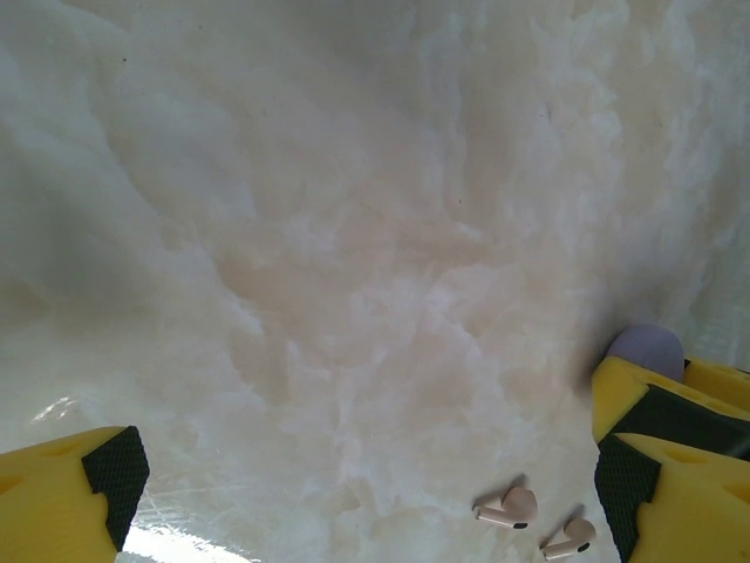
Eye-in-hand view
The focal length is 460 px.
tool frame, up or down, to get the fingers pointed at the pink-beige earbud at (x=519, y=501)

down

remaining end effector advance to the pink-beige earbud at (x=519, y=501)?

7.6cm

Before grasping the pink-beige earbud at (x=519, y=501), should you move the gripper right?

yes

